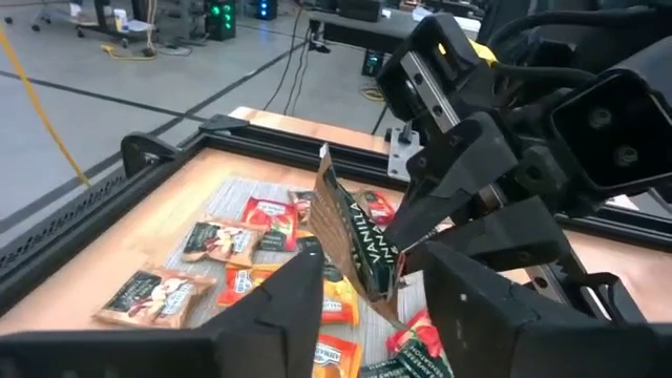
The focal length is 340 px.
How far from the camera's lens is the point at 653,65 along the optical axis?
125mm

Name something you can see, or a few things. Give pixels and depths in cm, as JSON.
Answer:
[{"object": "sachet", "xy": [352, 236], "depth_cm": 14.0}]

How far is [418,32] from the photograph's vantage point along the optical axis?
6.93 inches

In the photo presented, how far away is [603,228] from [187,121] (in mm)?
2474

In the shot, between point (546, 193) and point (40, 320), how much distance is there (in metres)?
0.359

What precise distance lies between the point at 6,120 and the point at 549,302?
289.6 cm

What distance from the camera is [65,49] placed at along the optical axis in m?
3.193

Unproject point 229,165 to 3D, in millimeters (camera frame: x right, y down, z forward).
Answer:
(-156, -39, 484)

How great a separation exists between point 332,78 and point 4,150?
2.758 meters

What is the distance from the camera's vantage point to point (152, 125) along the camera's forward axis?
2283 millimetres

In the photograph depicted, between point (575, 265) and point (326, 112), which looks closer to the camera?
point (575, 265)

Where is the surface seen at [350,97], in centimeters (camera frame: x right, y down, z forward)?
(11.0, -93.0, 331.4)

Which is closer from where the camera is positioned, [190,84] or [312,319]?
[312,319]

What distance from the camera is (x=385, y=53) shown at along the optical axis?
0.918 meters

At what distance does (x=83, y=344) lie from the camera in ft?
0.115

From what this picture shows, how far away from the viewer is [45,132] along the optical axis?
2.005m

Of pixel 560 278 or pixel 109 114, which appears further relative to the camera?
pixel 109 114

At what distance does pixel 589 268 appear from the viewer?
418 mm
